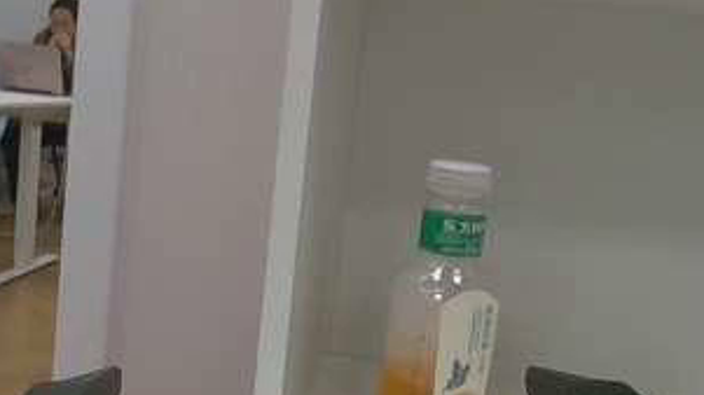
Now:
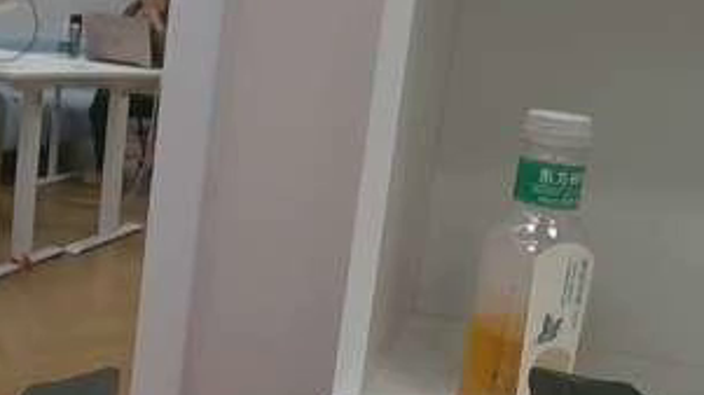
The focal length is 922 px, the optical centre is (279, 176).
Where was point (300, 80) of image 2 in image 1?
[209, 126]
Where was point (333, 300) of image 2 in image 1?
[250, 343]
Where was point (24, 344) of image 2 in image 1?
out of view
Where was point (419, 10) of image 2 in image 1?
[321, 66]
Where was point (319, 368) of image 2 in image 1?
out of view
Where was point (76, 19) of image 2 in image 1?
out of view
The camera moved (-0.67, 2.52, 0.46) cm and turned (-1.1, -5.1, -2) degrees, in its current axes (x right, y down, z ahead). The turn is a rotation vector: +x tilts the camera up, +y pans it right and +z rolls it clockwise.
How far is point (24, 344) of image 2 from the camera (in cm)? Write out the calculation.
Match in image 1: out of view, so can't triangulate
Depth by eye ≈ 264.0 cm
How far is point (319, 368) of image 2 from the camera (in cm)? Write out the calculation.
Match in image 1: out of view, so can't triangulate
Depth by eye ≈ 87.1 cm
